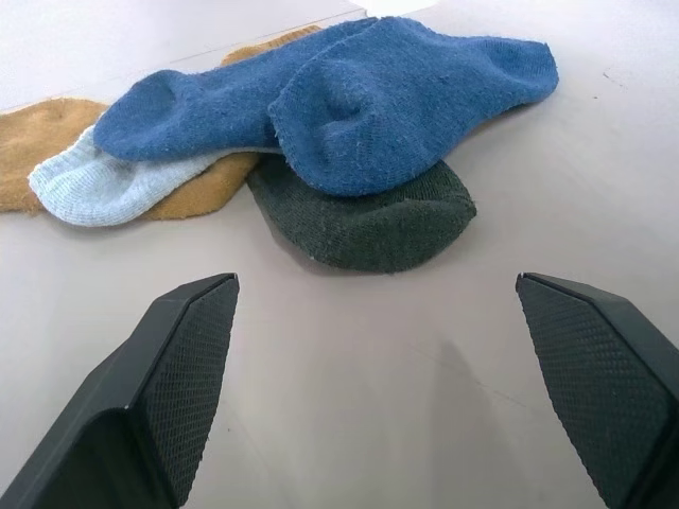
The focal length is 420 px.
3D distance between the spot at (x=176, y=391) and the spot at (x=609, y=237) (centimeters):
15.2
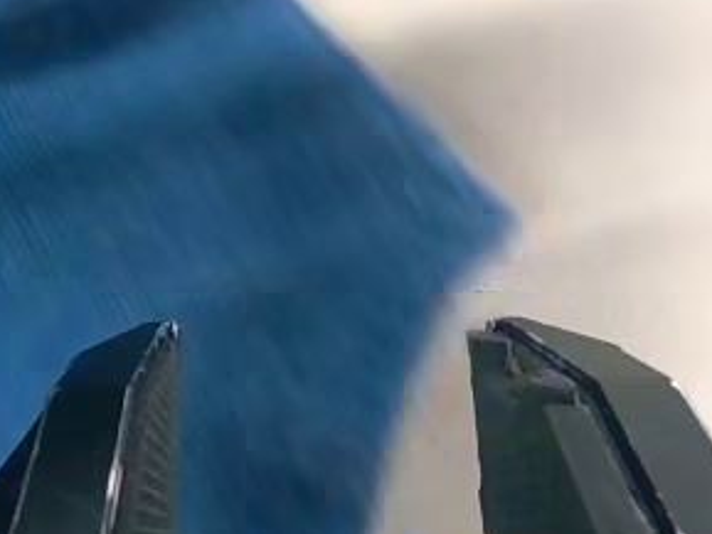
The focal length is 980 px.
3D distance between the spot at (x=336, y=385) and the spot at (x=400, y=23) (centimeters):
6.0
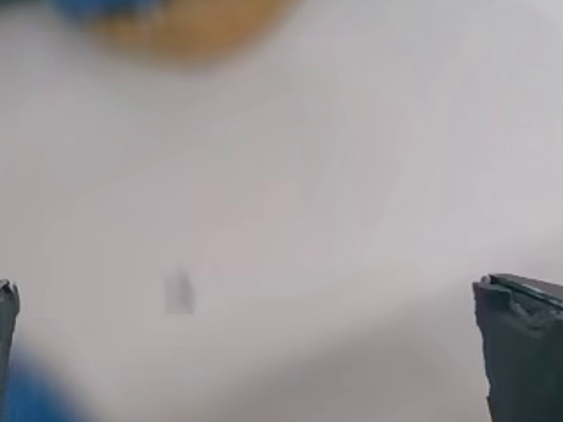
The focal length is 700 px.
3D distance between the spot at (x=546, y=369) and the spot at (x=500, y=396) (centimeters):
1.3
